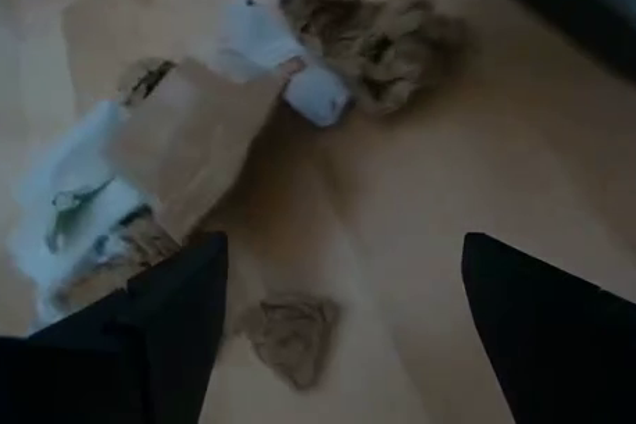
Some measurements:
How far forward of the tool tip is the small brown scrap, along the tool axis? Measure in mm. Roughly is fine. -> About 49 millimetres
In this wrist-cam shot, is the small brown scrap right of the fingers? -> No
